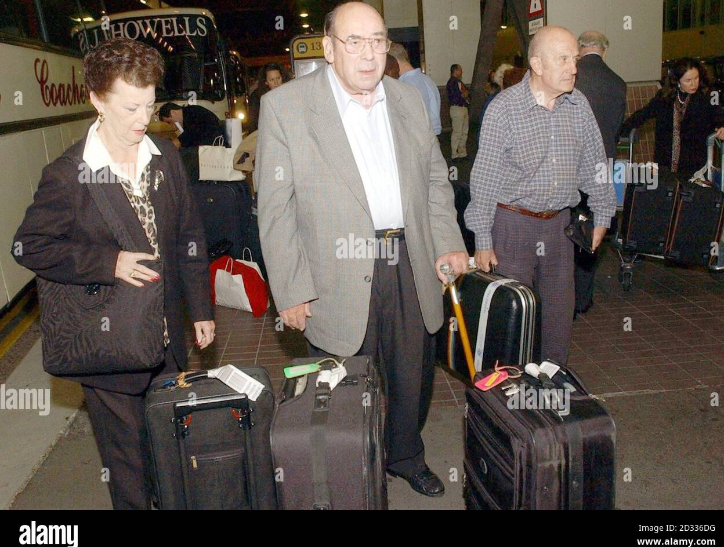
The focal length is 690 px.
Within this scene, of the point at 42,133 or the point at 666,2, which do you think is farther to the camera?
the point at 666,2

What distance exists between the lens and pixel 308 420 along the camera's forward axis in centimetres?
234

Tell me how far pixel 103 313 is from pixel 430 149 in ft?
5.12

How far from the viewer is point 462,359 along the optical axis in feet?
12.4

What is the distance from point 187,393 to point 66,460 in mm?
1838

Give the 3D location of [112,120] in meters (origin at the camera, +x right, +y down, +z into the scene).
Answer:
(-0.90, -0.56, 2.50)

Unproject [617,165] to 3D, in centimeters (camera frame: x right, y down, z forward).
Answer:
(235, -100, 630)

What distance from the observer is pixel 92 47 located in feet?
8.43

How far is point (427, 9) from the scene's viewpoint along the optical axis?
18721mm

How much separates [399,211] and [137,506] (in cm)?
163

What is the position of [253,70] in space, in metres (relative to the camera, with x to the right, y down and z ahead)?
(-7.84, -14.67, 49.59)

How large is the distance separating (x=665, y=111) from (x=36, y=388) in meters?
6.07

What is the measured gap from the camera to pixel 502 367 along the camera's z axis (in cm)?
273

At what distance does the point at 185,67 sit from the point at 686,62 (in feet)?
30.7

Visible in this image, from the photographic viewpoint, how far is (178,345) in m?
2.88

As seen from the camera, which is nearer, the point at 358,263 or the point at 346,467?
the point at 346,467

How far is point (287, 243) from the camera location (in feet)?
9.42

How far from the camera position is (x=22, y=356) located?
5.63 m

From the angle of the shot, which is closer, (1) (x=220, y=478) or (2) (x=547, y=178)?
(1) (x=220, y=478)

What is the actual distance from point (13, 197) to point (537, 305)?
4717mm

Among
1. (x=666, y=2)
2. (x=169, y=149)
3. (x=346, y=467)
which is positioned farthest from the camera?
(x=666, y=2)

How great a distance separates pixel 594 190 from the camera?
3.93m

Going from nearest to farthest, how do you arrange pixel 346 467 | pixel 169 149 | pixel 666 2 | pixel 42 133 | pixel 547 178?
pixel 346 467, pixel 169 149, pixel 547 178, pixel 42 133, pixel 666 2
